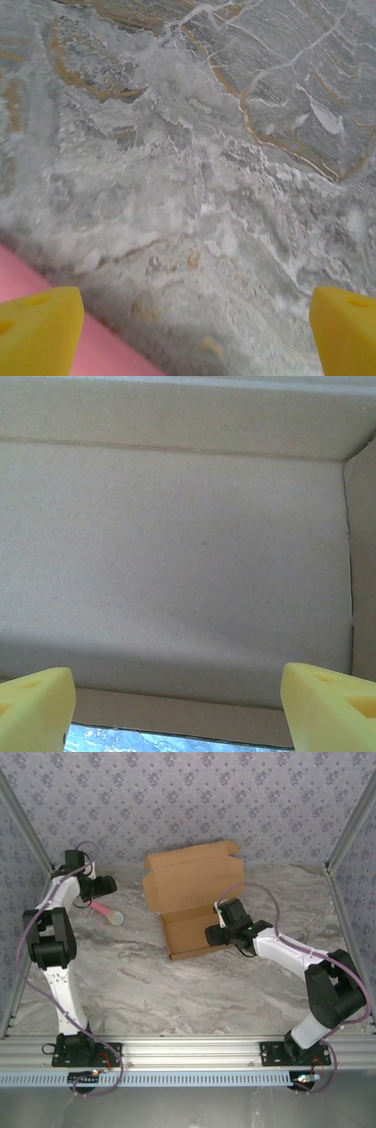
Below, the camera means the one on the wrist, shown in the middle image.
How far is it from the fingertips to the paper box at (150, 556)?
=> Measured at the fingertips, my distance to the paper box at (150, 556) is 0.112m.
